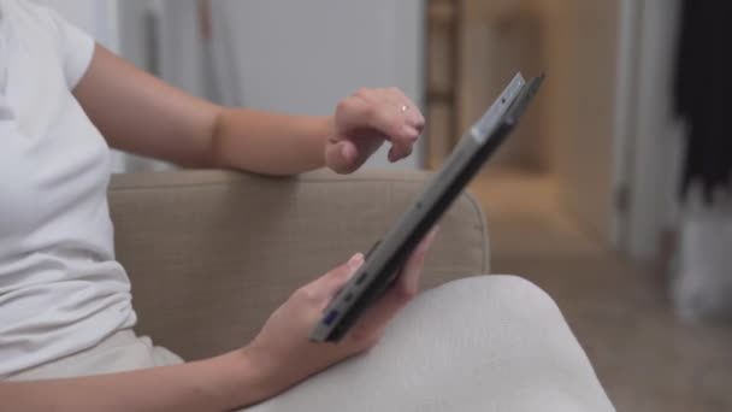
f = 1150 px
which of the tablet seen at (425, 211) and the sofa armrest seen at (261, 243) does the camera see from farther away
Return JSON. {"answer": "sofa armrest"}
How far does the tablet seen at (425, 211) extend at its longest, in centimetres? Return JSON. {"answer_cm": 28.3}
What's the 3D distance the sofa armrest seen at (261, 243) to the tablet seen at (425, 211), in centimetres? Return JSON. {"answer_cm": 52.8}
